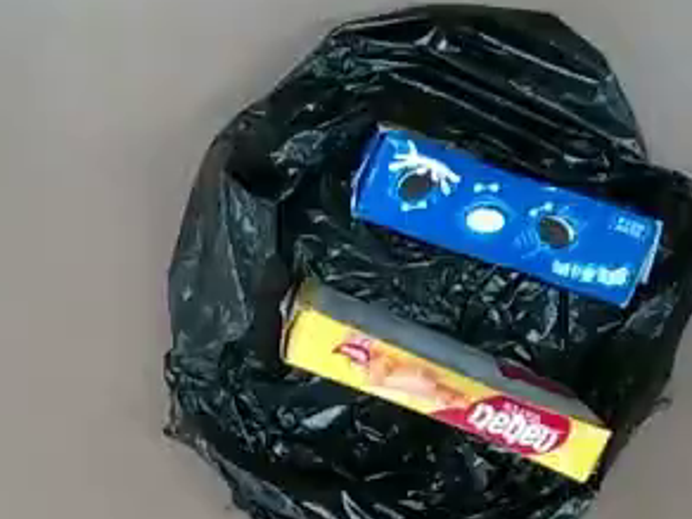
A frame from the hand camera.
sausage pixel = Sausage not found.
